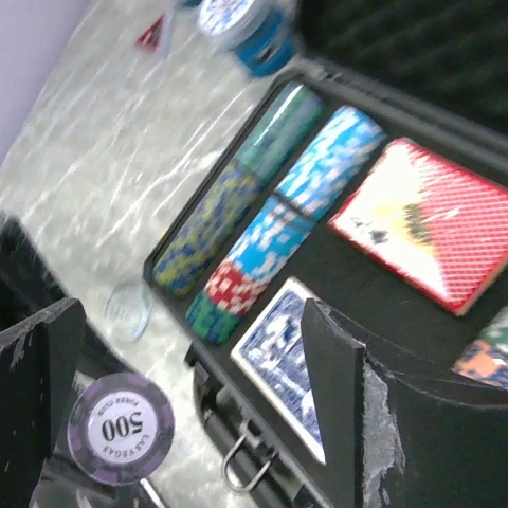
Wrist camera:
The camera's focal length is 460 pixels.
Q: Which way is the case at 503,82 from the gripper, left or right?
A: Should be right.
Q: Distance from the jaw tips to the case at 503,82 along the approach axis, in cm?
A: Roughly 15.0 centimetres.
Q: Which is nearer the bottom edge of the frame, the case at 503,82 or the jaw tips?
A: The jaw tips are nearer the bottom of the frame than the case at 503,82.
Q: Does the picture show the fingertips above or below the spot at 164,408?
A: In the picture, the fingertips are above the spot at 164,408.
